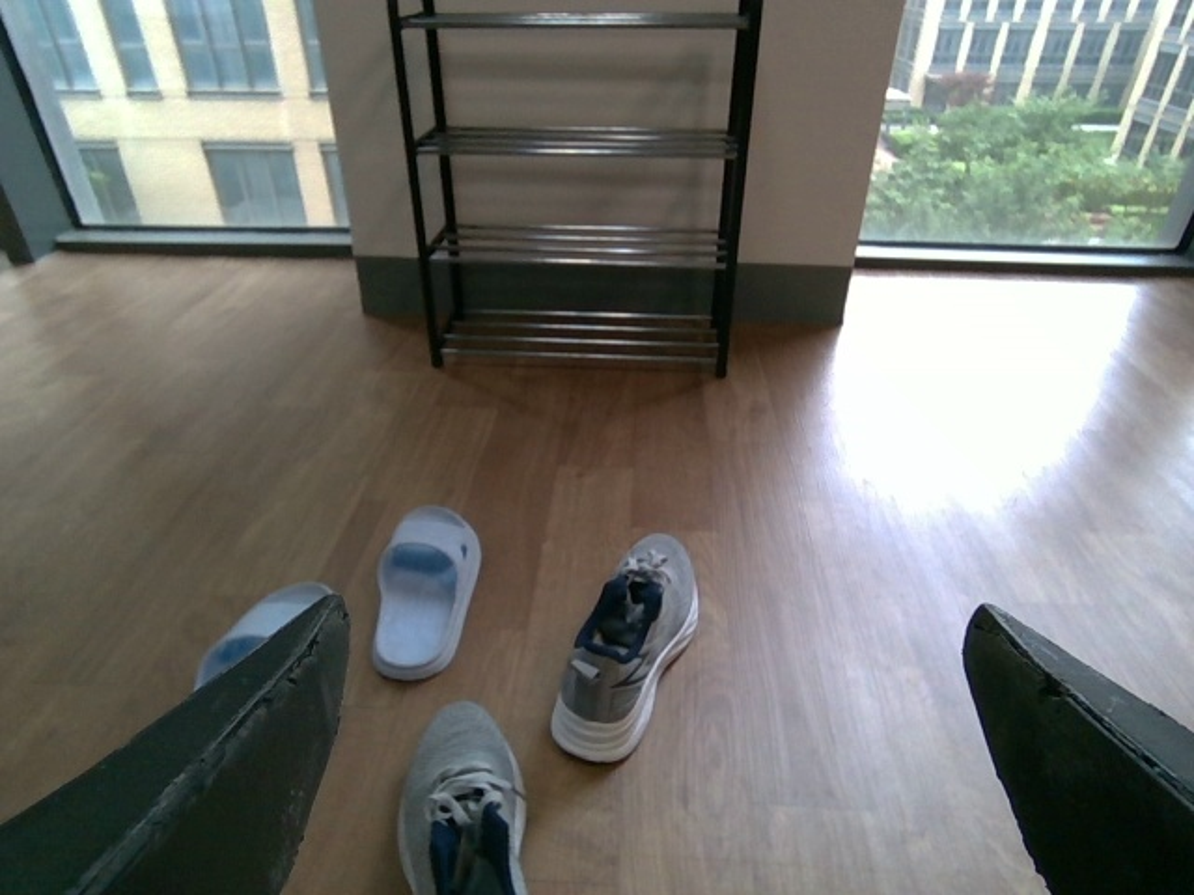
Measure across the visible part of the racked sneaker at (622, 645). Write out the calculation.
Actual span ≈ 8.4 cm
Opposite edges: (584, 626), (664, 666)
Span in pixels = √((664 − 584)² + (666 − 626)²) = 89 px
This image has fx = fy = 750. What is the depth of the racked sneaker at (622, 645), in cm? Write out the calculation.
Depth = focal length × actual span ÷ span in pixels = 750 × 8.4 ÷ 89 = 70.8 cm
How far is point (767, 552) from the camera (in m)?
0.865
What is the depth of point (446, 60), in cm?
123.8
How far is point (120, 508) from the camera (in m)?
0.928
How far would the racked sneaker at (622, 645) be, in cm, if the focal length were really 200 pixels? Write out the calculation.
Depth = focal length × actual span ÷ span in pixels = 200 × 8.4 ÷ 89 = 18.9 cm
